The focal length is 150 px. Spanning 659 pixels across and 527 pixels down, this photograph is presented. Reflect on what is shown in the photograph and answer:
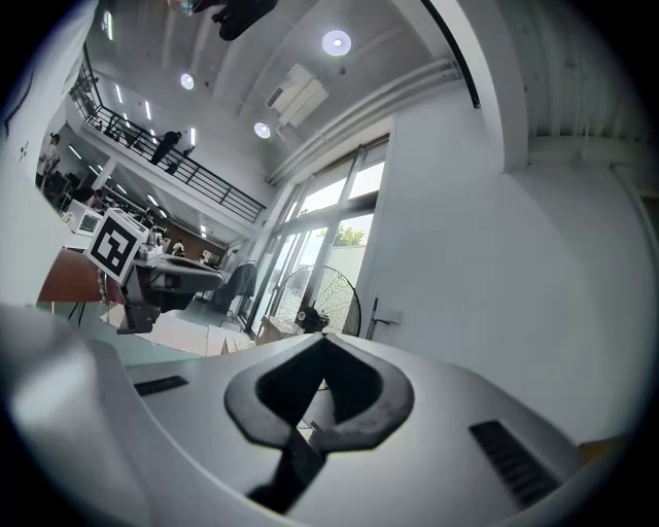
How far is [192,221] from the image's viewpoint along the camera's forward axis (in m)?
4.87

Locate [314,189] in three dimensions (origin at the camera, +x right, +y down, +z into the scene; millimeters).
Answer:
(-319, -1880, 4059)

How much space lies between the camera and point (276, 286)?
2868 millimetres

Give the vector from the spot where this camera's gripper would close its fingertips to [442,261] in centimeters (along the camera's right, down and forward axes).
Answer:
(75.7, -2.9, 76.3)

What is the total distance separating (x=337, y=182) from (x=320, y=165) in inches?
55.90

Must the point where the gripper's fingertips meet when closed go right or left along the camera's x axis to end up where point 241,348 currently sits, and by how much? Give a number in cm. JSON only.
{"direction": "left", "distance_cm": 84.9}

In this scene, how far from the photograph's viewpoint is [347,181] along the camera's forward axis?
2.78 m

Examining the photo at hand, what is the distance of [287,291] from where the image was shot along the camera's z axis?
100.77 inches

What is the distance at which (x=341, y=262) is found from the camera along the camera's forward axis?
2.08 m

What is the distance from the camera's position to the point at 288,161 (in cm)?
466.2

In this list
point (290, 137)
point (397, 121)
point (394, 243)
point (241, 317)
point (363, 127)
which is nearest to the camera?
point (394, 243)

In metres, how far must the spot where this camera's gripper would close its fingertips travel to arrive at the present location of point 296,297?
2.36

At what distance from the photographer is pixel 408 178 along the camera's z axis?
1.36 metres

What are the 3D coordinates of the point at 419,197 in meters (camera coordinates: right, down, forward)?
(0.812, -0.533, 1.184)

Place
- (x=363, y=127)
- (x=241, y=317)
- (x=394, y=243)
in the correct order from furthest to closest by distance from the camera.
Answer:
(x=241, y=317), (x=363, y=127), (x=394, y=243)

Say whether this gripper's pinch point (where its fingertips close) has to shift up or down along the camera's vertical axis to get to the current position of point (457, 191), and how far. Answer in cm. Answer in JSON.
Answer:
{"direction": "up", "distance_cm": 56.9}

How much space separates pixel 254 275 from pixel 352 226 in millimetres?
2607

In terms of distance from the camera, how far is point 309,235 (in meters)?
3.03

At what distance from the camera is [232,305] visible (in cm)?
386.3

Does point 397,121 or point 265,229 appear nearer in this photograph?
point 397,121

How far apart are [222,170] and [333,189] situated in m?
4.33

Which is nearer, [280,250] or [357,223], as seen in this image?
[357,223]

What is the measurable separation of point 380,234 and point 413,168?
33.13 inches

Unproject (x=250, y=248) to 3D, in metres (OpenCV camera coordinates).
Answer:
(-2.402, -0.309, 4.665)

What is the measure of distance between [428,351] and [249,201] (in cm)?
630.8

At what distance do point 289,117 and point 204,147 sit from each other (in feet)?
10.70

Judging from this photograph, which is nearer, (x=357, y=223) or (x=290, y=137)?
(x=357, y=223)
